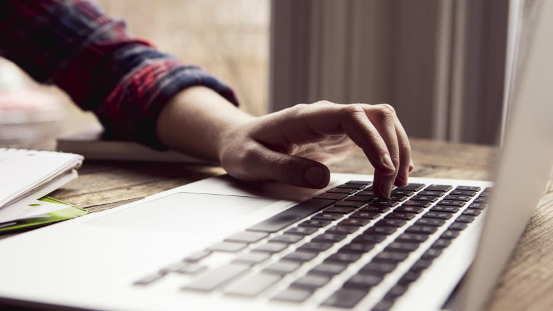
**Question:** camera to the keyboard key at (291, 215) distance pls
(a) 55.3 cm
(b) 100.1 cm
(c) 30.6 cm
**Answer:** a

